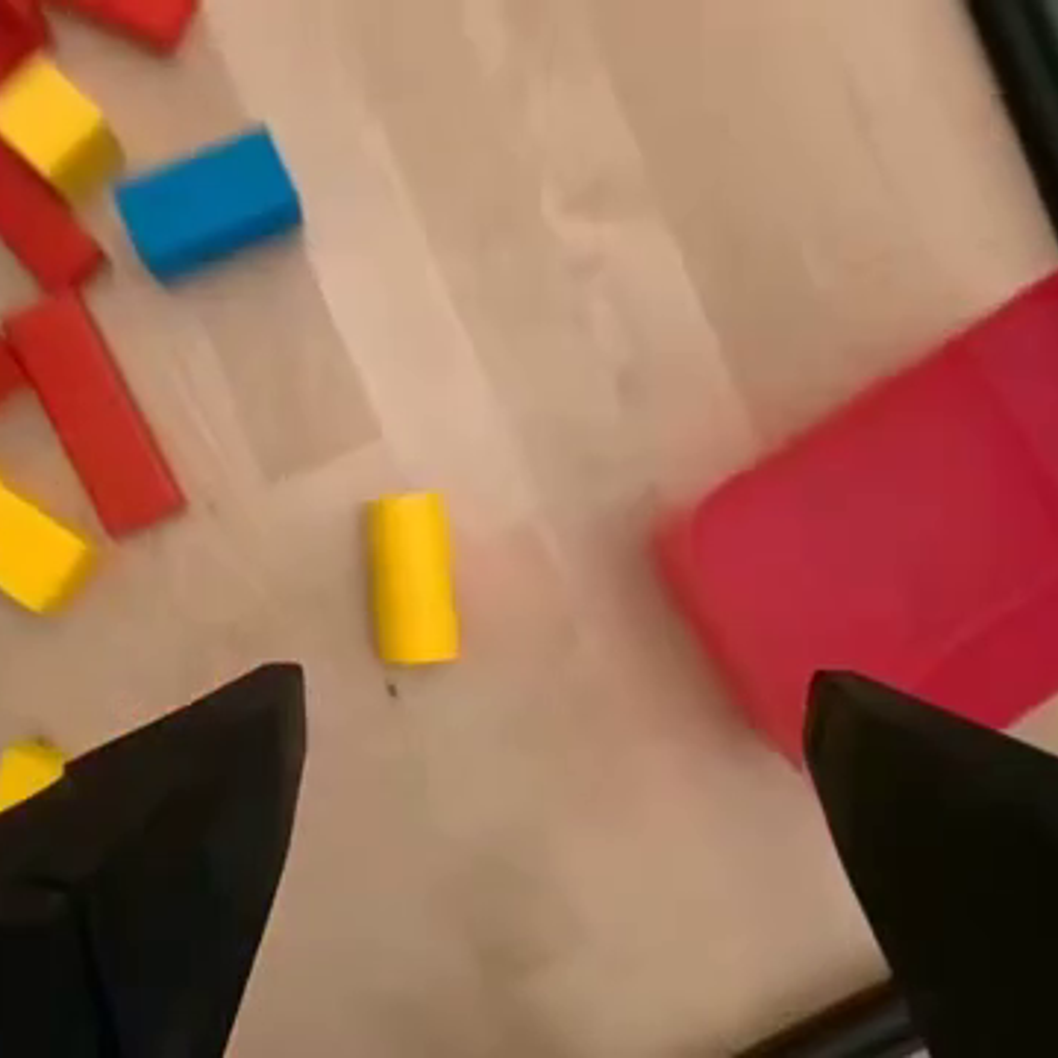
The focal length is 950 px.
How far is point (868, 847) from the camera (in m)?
0.09
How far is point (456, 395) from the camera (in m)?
0.38
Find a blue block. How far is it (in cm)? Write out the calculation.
Location: (210, 204)
Opposite edges: (130, 239), (287, 172)
Size in pixels = √((287 − 130)² + (239 − 172)²) = 171 px
Real size ≈ 6.0 cm
Distance from the camera = focal length × real size / size in pixels = 950 × 6.0 / 171 = 33.3 cm
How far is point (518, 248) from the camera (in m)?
0.38
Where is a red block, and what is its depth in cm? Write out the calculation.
Location: (66, 357)
Opposite edges: (38, 305), (149, 522)
Size in pixels = √((149 − 38)² + (522 − 305)²) = 244 px
Real size ≈ 8.9 cm
Distance from the camera = focal length × real size / size in pixels = 950 × 8.9 / 244 = 34.7 cm
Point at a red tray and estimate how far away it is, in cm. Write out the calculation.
Location: (991, 518)
Opposite edges: (861, 396), (1051, 693)
Size in pixels = √((1051 − 861)² + (693 − 396)²) = 353 px
Real size ≈ 13.5 cm
Distance from the camera = focal length × real size / size in pixels = 950 × 13.5 / 353 = 36.3 cm
